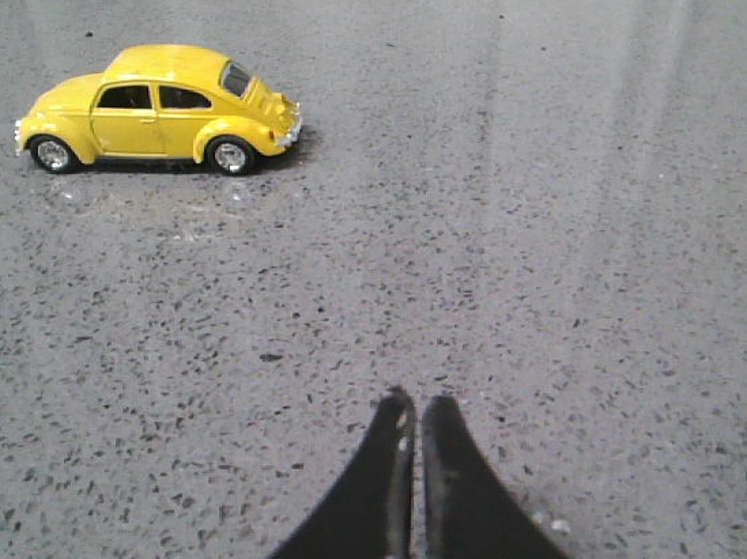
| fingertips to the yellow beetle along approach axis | 164 mm. |
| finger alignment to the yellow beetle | Left by 92 mm, up by 38 mm. |
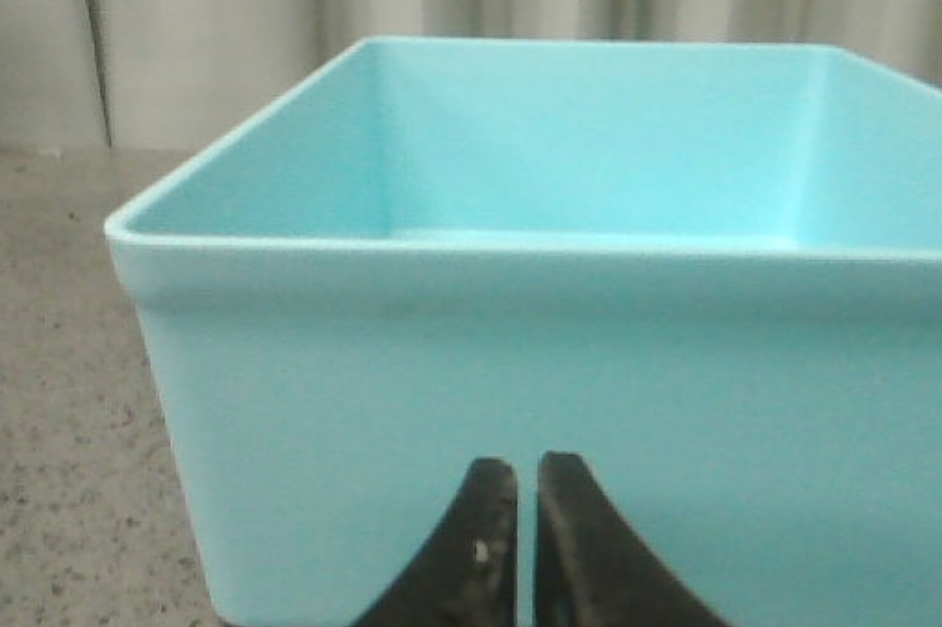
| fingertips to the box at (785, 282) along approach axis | 71 mm. |
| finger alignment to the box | Right by 52 mm, up by 13 mm. |
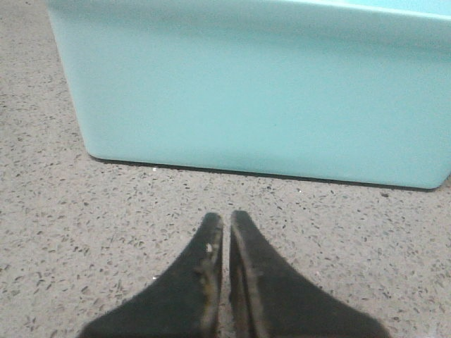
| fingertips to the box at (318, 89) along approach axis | 75 mm. |
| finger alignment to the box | Right by 47 mm, up by 42 mm. |
